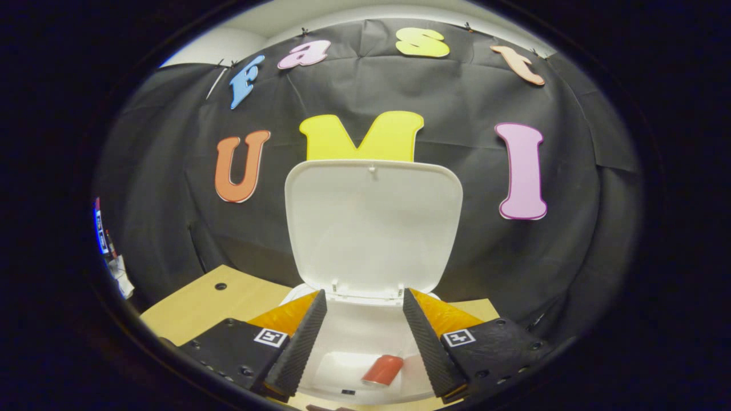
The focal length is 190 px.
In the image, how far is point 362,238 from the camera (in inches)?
7.71

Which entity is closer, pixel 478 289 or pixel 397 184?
pixel 397 184

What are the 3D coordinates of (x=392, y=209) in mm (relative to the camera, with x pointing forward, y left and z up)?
(181, -24, 3)

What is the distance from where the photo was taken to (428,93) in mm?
388

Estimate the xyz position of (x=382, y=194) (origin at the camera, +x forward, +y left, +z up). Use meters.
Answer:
(0.177, -0.014, 0.019)

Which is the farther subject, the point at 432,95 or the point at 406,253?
the point at 432,95

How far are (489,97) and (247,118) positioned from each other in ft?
2.736

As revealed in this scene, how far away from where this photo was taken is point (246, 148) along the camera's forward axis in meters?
0.517

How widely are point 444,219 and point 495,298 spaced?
0.574 meters

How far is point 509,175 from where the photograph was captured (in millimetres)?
354

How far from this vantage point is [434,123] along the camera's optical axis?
399 mm

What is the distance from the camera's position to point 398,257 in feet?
0.648

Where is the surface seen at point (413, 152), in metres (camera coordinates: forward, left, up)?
(0.422, -0.113, 0.168)

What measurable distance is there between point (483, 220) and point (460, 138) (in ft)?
0.797

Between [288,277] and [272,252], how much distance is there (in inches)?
4.49

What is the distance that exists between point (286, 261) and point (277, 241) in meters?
0.081

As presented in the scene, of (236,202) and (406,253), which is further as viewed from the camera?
(236,202)

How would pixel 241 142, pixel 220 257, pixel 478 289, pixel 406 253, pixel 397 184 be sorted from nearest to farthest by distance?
pixel 397 184 < pixel 406 253 < pixel 478 289 < pixel 241 142 < pixel 220 257

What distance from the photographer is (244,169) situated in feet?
1.732

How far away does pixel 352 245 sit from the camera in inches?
7.87

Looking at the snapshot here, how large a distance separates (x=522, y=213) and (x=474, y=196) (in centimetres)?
15.5

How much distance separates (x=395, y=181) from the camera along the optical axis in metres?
0.172

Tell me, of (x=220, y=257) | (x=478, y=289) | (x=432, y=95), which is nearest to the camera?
(x=432, y=95)
